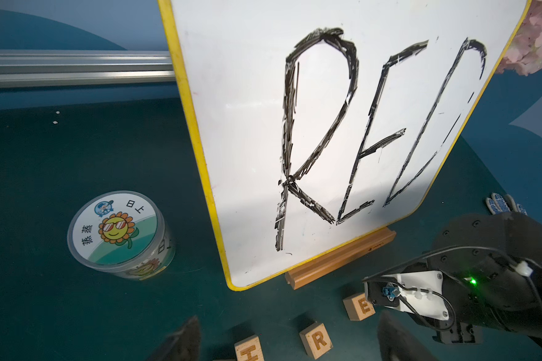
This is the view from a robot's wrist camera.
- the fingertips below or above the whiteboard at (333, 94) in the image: below
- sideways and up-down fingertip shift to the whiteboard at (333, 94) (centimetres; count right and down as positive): 3.6, -8.4
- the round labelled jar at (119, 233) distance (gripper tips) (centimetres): 21.3
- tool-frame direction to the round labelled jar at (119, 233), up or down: down
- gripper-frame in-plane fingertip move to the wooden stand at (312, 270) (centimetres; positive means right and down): 3.4, 11.5
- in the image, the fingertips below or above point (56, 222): below
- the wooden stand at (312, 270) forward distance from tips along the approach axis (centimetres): 14.6
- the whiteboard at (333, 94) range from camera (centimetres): 16.3
